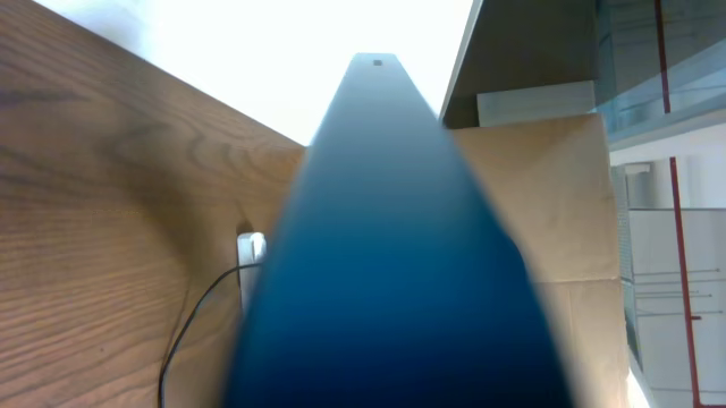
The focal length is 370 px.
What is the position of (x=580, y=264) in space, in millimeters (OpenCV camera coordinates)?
(514, 145, 880)

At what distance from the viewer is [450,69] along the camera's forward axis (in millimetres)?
574

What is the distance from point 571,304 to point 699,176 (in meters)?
2.25

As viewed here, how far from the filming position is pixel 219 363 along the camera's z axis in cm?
50.6

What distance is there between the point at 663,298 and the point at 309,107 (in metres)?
2.89

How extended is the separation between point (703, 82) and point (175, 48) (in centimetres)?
304.0

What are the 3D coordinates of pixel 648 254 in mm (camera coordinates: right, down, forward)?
(1928, 343, 2493)

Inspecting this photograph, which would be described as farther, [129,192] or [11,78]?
[129,192]

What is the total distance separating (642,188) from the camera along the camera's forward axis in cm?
260.7

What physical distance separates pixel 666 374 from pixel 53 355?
3327mm

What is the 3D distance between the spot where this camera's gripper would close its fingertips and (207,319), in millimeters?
460

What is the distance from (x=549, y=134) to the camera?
88.5cm

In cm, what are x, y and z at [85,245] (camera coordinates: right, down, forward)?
(-24.1, 3.5, 31.3)

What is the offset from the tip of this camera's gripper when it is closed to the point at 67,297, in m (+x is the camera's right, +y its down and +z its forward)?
(-0.239, 0.041, 0.198)

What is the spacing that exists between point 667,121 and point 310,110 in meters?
2.59

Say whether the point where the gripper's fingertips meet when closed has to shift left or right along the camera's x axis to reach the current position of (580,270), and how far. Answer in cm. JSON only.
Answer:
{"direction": "right", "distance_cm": 51.5}

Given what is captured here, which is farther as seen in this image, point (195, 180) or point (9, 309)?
point (195, 180)

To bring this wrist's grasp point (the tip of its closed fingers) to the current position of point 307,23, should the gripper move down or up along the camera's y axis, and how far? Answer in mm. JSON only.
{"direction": "up", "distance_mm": 218}

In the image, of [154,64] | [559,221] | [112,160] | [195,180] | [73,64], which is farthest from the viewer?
[559,221]

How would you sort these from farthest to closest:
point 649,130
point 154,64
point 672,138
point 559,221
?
point 649,130, point 672,138, point 559,221, point 154,64

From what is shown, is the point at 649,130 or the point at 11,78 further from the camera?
the point at 649,130

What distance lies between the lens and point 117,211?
13.84 inches

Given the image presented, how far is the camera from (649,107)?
2.55 metres

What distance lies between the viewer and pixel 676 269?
245.4cm

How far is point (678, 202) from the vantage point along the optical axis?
2431 mm

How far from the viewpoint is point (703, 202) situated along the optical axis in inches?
91.26

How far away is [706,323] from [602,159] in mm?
2471
